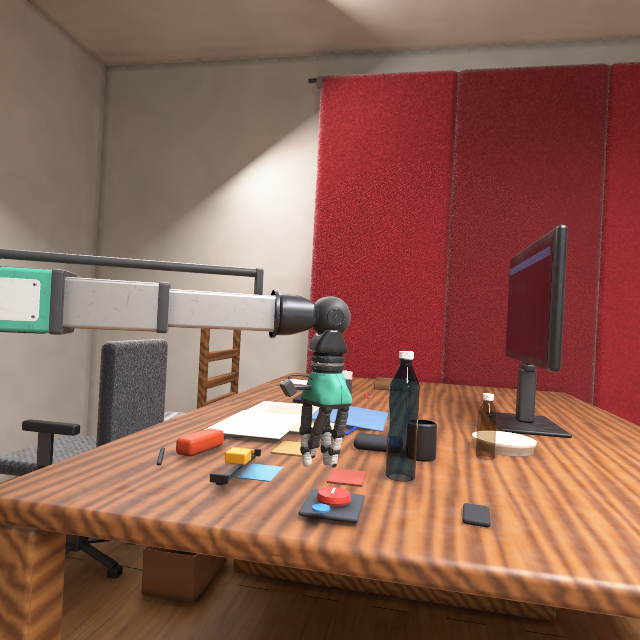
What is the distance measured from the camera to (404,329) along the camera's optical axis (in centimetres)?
321.3

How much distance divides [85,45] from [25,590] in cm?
380.8

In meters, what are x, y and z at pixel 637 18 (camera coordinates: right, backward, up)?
(1.893, -2.938, 1.797)

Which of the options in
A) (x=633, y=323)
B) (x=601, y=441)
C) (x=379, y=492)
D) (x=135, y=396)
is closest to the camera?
(x=379, y=492)

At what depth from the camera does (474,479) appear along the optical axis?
1186 millimetres

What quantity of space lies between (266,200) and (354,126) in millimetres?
807

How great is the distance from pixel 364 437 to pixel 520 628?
1.10 m

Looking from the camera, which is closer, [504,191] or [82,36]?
[504,191]

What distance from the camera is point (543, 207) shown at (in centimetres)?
306.1

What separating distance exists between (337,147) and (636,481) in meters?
2.68

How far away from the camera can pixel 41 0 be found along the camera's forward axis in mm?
3060

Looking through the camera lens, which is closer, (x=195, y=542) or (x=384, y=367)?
(x=195, y=542)

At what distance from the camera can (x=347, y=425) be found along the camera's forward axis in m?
1.67

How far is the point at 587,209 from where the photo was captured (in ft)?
9.88

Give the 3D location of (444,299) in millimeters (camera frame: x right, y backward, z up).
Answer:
(802, -3174, 132)

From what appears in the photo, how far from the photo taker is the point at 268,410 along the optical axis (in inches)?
73.30

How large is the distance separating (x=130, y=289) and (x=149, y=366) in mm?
1512

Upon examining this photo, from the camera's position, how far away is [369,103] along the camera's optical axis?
10.739 feet

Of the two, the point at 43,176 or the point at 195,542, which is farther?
the point at 43,176

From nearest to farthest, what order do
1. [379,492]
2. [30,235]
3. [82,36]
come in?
1. [379,492]
2. [30,235]
3. [82,36]

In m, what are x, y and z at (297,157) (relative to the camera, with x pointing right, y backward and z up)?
(-0.162, -3.548, 1.170)

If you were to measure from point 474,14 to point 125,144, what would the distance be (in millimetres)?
2620

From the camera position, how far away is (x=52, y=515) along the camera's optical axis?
0.89 metres
